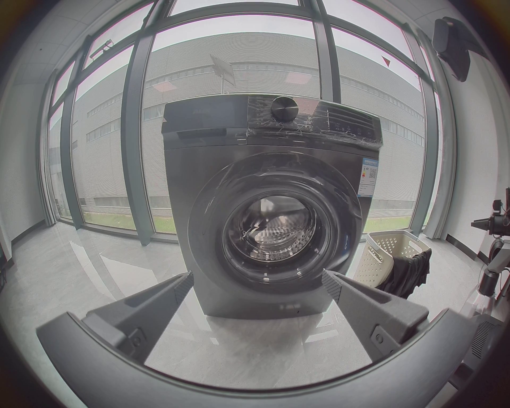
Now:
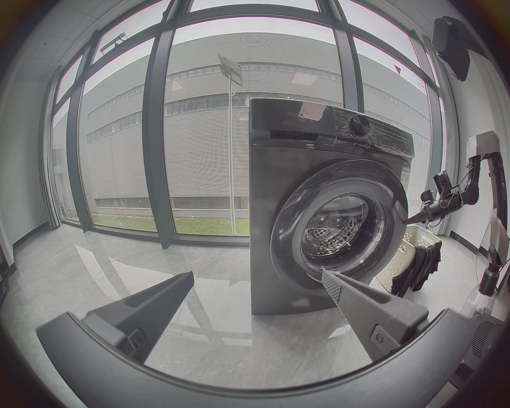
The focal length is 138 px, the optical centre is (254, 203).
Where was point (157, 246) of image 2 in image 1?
[137, 243]
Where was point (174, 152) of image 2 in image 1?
[151, 153]
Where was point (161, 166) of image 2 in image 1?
[139, 168]
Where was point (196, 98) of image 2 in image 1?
[171, 101]
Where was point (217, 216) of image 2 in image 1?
hidden
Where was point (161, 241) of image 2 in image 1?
[140, 239]
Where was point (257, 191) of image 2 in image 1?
[175, 191]
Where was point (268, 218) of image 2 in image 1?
[189, 218]
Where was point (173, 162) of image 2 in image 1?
[151, 164]
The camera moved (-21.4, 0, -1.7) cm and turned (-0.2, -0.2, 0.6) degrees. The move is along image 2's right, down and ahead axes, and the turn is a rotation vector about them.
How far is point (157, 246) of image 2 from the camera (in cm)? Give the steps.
Same point in image 1: (137, 243)
Lens distortion: too large to triangulate
Depth by eye ≈ 104.2 cm
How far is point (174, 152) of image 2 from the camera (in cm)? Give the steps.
Same point in image 1: (151, 153)
Lens distortion: too large to triangulate
Depth by eye ≈ 93.4 cm
